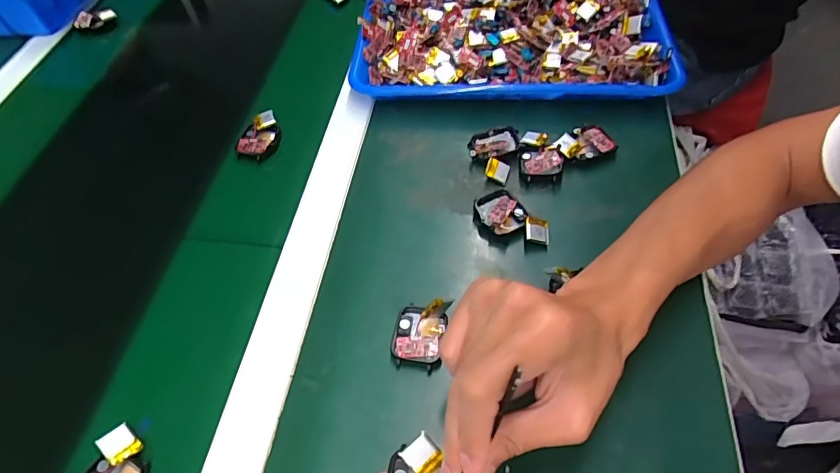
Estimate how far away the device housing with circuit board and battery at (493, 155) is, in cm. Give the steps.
Edge pixels: (502, 127), (502, 185)
Actual size ≈ 5.6 cm
Size in the image = 185 − 127 = 58 px
Focal length ≈ 490 px
Distance = focal length × actual size ÷ size in the image = 490 × 5.6 ÷ 58 = 47.3 cm
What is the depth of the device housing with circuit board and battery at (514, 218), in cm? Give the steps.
Edge pixels: (481, 197), (546, 246)
Actual size ≈ 7.0 cm
Size in the image = √((546 − 481)² + (246 − 197)²) = 81 px
Distance = focal length × actual size ÷ size in the image = 490 × 7.0 ÷ 81 = 42.3 cm
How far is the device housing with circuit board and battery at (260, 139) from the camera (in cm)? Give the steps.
Edge pixels: (272, 109), (237, 158)
Actual size ≈ 6.1 cm
Size in the image = √((272 − 237)² + (158 − 109)²) = 60 px
Distance = focal length × actual size ÷ size in the image = 490 × 6.1 ÷ 60 = 49.8 cm
